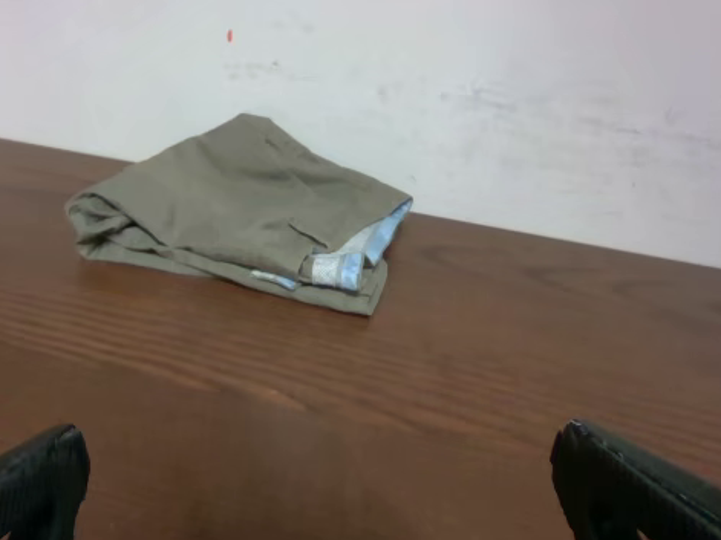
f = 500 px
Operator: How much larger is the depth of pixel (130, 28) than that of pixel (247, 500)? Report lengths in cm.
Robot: 27.5
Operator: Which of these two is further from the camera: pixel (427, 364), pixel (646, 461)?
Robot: pixel (427, 364)
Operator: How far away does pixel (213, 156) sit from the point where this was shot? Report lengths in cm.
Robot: 51.7
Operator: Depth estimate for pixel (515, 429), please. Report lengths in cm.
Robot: 33.8
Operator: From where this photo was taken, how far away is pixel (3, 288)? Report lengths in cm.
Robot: 36.4
